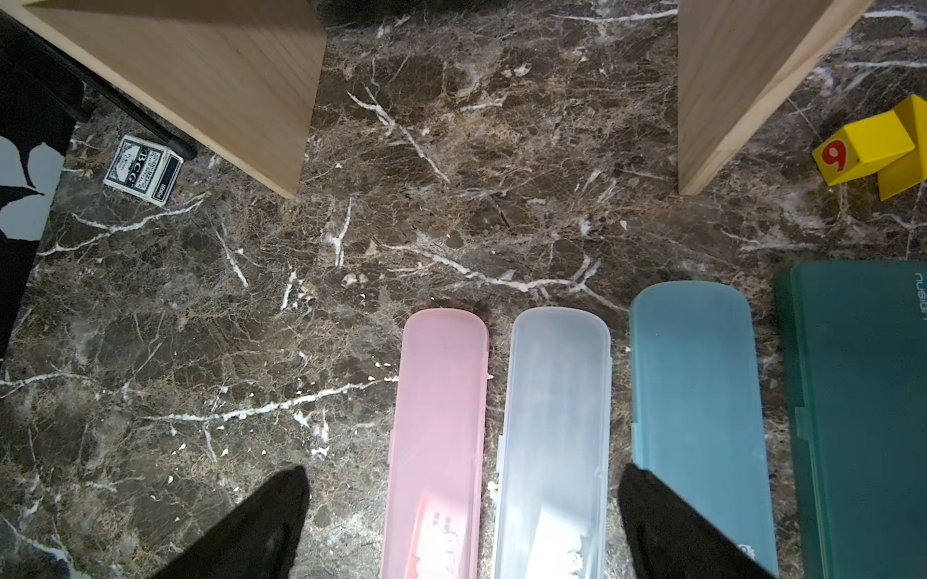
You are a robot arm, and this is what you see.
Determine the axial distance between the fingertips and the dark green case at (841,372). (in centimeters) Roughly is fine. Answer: 10 cm
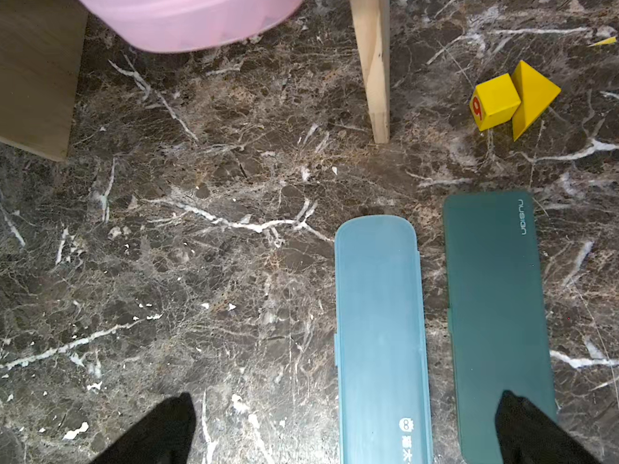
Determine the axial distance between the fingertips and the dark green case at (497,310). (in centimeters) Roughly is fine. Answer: 14 cm
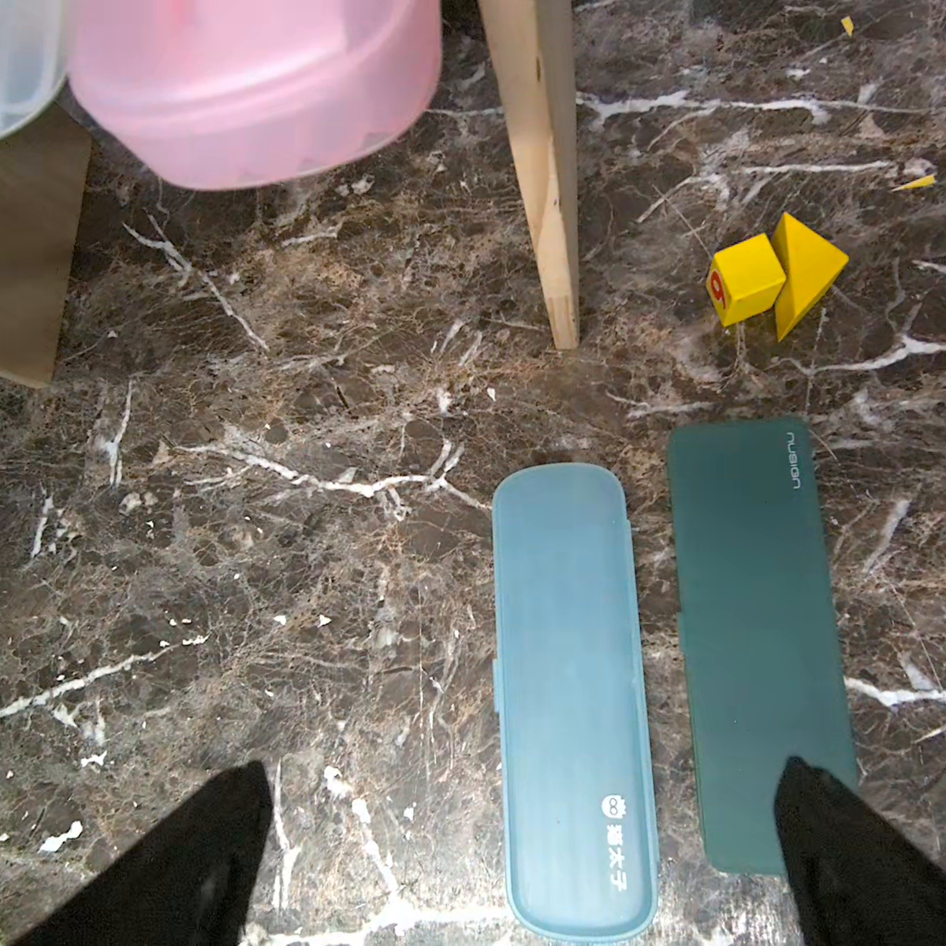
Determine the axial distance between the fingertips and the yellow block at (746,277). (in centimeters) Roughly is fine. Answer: 24 cm
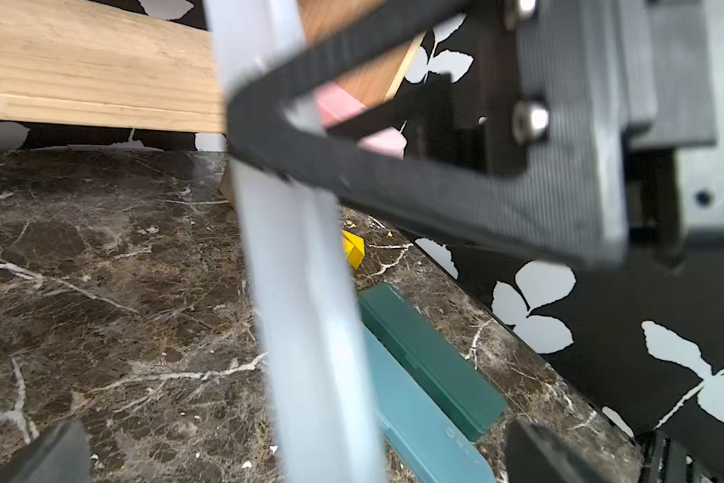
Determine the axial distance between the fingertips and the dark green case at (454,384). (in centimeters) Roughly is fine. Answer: 28 cm
